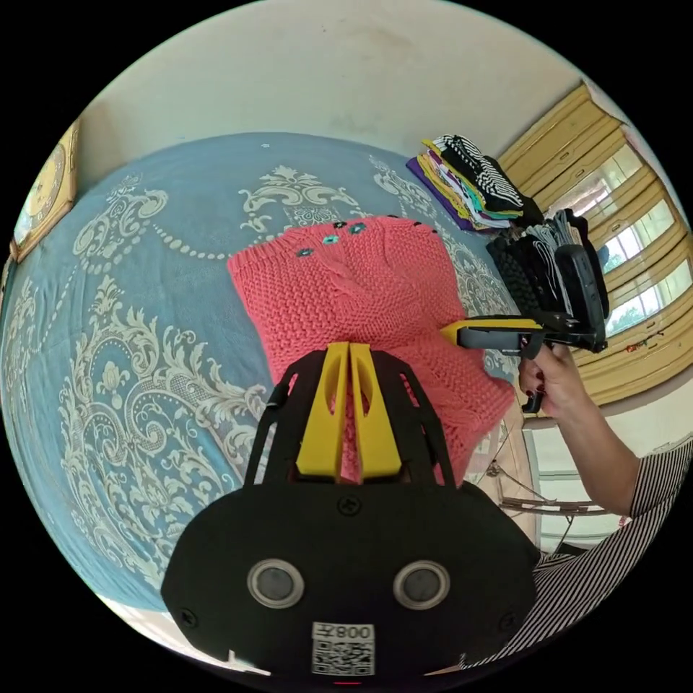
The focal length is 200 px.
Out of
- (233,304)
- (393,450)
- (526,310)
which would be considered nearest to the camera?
(393,450)

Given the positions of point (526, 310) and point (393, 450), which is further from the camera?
point (526, 310)

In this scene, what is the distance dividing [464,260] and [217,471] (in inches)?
27.57

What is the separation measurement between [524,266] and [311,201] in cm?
70.2

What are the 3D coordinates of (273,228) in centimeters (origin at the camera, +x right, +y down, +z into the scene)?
(-12.8, -21.0, 29.3)

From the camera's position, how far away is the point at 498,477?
1089 mm

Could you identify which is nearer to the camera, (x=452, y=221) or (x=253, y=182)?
(x=253, y=182)

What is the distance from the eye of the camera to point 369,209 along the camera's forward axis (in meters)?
0.404

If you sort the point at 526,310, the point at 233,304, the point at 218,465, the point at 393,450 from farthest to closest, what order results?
the point at 526,310 → the point at 233,304 → the point at 218,465 → the point at 393,450

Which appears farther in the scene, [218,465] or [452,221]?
[452,221]

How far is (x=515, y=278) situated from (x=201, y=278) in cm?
87.2

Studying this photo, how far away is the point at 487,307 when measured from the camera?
470mm

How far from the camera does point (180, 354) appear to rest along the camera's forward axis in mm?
196

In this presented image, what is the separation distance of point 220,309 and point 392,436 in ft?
0.842

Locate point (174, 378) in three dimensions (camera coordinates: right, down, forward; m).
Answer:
(-0.207, 0.031, 0.186)

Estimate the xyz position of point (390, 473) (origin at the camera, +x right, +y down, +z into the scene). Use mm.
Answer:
(14, 42, 62)

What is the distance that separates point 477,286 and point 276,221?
1.696ft

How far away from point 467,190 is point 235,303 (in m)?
0.811

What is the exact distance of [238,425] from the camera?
201 millimetres

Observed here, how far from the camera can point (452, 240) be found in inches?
20.27

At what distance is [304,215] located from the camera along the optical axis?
0.326m

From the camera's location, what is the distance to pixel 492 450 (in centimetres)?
112.6

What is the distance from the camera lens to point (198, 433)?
0.590 ft
